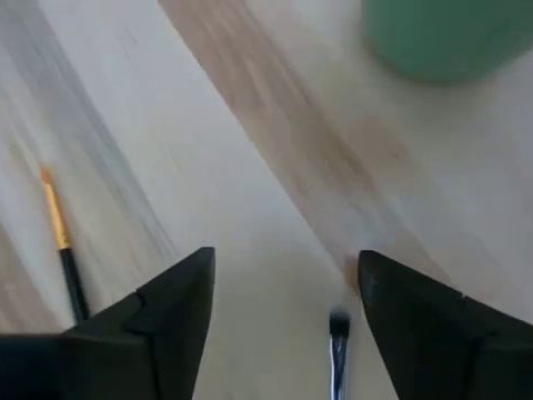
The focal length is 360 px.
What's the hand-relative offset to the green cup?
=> Right 4.5 cm, up 6.3 cm, forward 1.8 cm.
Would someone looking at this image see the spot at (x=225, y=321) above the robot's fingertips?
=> No.
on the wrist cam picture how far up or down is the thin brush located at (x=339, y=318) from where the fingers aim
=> Down 2.2 cm.
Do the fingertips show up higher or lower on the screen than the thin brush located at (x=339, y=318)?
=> Higher.
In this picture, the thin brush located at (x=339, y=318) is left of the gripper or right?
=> Right.
